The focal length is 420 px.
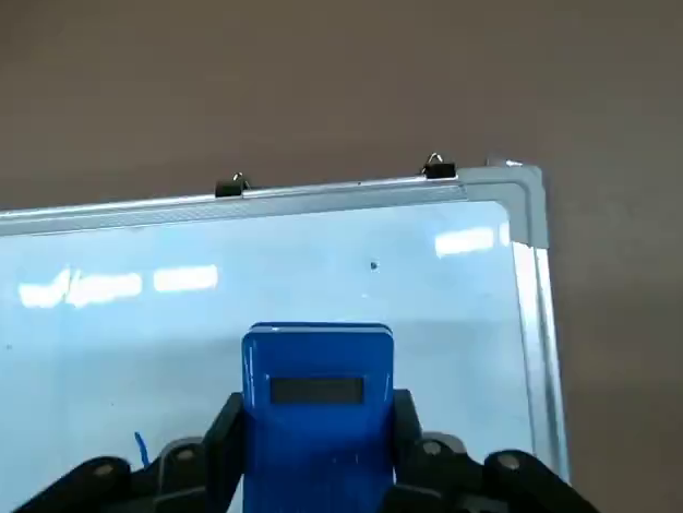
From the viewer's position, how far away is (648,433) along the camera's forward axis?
0.219m

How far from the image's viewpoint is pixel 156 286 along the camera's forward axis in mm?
247

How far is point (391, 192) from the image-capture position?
23.4 cm

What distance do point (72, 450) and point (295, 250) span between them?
0.173 metres

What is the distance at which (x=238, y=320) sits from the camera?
0.240m

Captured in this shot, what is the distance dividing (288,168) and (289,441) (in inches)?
6.45

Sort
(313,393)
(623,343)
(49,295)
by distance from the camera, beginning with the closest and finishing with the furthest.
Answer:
(313,393) → (623,343) → (49,295)

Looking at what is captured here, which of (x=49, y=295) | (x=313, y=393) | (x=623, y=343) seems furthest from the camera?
(x=49, y=295)

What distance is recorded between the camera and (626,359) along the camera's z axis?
22.4cm

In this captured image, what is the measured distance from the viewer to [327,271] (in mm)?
238

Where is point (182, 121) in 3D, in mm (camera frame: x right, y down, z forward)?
(-99, -84, 263)

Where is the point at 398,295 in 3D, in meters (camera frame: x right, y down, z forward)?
(0.032, 0.021, 0.232)

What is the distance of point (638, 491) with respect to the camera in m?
0.217

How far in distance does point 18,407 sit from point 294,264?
18.4cm

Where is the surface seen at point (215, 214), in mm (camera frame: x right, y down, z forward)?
(-73, -24, 245)

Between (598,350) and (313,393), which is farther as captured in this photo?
(598,350)

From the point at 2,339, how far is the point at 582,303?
33.7cm

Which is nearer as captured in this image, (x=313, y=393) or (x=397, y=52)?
(x=313, y=393)

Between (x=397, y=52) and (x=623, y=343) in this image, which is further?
(x=397, y=52)

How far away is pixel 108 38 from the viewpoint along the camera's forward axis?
0.274m

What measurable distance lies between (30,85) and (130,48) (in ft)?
0.233

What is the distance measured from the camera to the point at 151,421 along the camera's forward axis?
0.787 ft

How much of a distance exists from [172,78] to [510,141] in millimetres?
211
